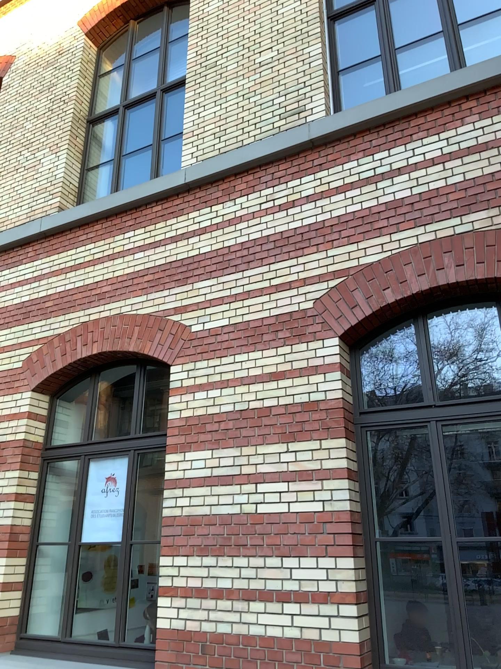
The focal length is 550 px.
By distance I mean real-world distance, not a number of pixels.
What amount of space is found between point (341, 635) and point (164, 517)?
1610 mm

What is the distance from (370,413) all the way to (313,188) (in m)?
1.98

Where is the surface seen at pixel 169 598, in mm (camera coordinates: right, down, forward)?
(-598, 2028, 4152)

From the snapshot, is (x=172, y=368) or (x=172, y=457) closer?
(x=172, y=457)

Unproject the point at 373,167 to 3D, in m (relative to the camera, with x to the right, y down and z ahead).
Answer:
(1.03, -1.33, 4.59)

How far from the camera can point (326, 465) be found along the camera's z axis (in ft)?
12.9

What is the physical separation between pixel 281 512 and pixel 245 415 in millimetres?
794

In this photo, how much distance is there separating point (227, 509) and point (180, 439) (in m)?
0.74

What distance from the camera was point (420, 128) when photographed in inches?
177

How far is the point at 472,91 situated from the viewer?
4.33 meters

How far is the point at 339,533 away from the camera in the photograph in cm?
372

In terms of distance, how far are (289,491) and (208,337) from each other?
1504 mm

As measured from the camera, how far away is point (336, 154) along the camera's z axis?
4.80 meters

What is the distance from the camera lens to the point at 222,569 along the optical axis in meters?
4.02

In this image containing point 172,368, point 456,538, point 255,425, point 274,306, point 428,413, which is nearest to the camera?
point 456,538

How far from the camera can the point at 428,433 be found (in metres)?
3.91

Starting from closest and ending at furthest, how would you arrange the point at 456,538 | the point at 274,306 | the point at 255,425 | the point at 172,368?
the point at 456,538 < the point at 255,425 < the point at 274,306 < the point at 172,368

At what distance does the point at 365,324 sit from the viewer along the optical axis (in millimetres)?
4266

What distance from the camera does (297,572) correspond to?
3.76 metres

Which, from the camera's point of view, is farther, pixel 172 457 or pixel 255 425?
pixel 172 457

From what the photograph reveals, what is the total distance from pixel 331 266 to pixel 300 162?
44.7 inches

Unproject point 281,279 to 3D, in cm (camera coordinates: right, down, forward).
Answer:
(27, -40, 464)
